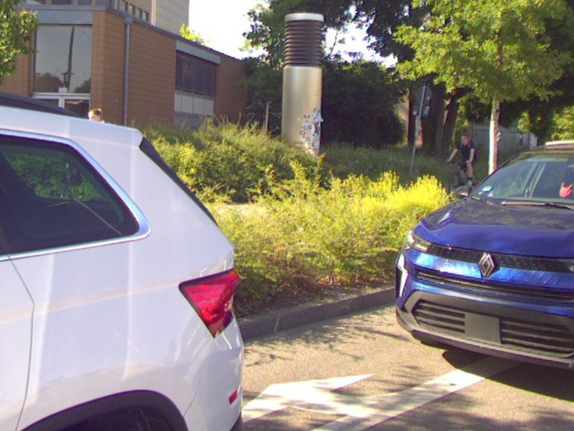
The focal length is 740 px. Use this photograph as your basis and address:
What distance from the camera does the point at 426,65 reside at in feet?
39.7

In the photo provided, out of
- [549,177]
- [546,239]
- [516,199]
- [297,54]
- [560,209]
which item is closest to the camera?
[546,239]

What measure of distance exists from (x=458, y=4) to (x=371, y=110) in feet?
103

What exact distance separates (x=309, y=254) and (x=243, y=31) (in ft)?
52.7

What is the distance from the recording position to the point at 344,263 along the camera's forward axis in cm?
788

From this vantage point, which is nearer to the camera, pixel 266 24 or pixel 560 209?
pixel 560 209

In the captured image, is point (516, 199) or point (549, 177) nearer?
point (516, 199)

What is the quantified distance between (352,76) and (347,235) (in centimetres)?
3645

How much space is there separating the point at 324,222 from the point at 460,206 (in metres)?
2.45

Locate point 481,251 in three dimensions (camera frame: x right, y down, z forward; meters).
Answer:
(1.22, 0.20, 5.17)

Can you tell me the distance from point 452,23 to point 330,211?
414 centimetres

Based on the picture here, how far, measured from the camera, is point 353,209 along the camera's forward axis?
9189 mm

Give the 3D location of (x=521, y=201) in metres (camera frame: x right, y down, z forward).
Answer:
(1.69, -0.12, 5.94)

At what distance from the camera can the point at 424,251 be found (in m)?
5.48

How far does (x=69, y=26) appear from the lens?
23.0 m

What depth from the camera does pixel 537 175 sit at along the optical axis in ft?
23.7

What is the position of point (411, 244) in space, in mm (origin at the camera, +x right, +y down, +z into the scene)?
(873, 191, 5741)

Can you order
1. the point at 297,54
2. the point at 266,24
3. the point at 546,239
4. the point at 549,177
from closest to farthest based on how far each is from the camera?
the point at 546,239 < the point at 549,177 < the point at 297,54 < the point at 266,24

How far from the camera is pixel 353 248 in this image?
794cm

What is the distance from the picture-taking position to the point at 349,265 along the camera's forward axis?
7.87 meters

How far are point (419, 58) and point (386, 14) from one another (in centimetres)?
2171

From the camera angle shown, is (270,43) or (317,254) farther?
(270,43)

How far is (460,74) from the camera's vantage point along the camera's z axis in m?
12.1
